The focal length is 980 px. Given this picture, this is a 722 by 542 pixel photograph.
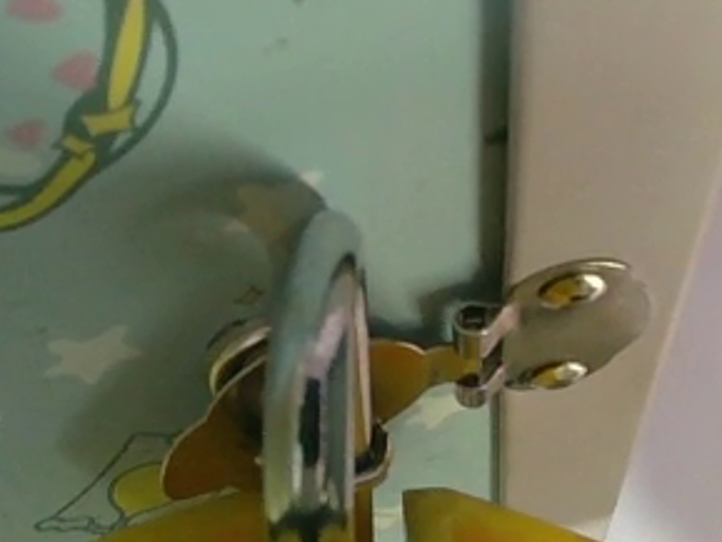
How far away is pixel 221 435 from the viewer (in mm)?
86

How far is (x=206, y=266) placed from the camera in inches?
2.90

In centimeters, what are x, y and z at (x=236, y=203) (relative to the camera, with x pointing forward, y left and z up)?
(6.9, 0.9, 0.5)

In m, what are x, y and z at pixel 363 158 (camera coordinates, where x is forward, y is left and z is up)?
(0.067, 0.000, 0.008)

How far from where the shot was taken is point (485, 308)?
0.081 meters

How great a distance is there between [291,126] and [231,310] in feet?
0.067

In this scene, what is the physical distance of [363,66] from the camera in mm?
60

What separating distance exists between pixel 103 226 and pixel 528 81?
0.031 m

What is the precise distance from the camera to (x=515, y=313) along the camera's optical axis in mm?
80

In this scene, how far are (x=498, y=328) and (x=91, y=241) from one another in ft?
0.108

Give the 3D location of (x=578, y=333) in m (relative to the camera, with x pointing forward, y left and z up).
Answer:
(0.080, -0.017, -0.005)

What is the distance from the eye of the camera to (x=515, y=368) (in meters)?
0.084

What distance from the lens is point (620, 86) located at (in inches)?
2.42

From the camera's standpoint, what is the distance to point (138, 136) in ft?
0.205

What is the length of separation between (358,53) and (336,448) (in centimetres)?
2.5

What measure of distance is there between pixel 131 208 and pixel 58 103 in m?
0.011

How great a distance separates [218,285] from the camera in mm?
76
